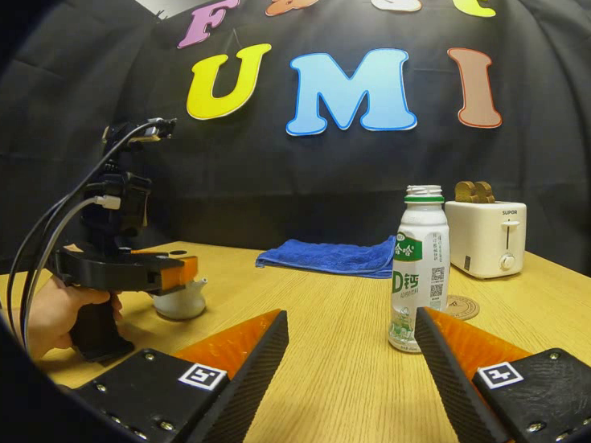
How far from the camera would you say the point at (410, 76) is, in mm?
Somewhere near 555 millimeters.
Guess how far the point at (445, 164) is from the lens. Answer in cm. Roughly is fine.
Estimated at 57 centimeters.
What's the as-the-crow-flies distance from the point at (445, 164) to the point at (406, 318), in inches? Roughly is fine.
My estimate is 21 inches.
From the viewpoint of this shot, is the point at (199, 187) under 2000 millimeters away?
yes
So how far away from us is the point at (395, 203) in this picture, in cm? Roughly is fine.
Depth: 62 centimeters.
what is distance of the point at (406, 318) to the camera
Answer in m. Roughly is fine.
About 0.23 meters from the camera.
